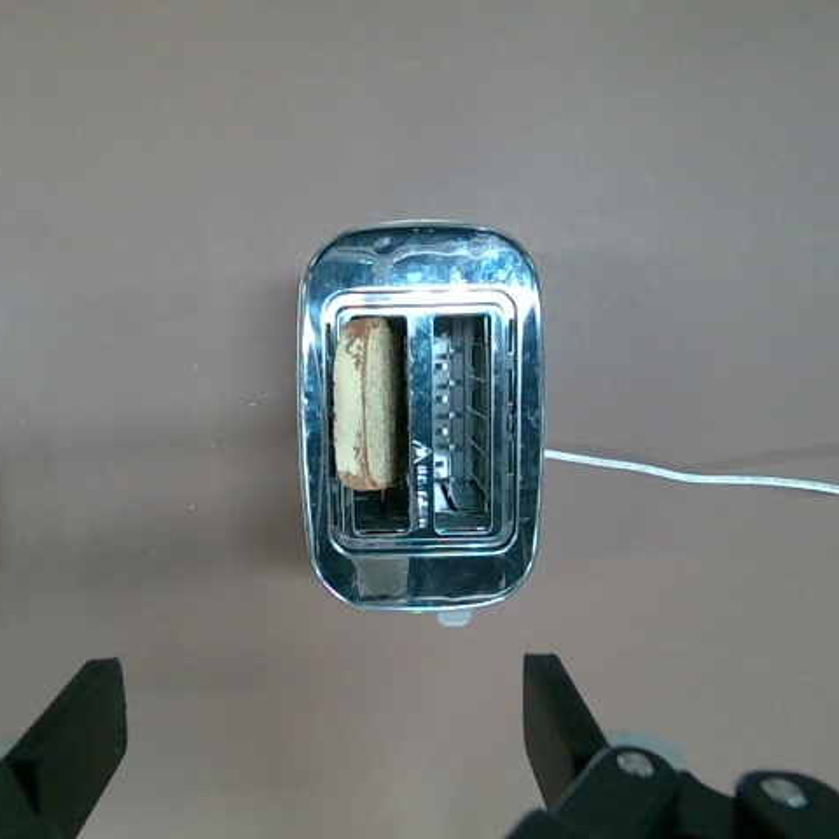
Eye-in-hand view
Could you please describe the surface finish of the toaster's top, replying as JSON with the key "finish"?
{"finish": "shiny and reflective"}
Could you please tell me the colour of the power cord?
White
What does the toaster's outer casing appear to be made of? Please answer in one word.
Metal
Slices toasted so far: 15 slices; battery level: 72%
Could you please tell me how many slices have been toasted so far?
15 slices
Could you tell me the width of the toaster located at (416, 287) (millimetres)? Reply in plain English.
The estimated width of the toaster located at (416, 287) is 154 millimeters.
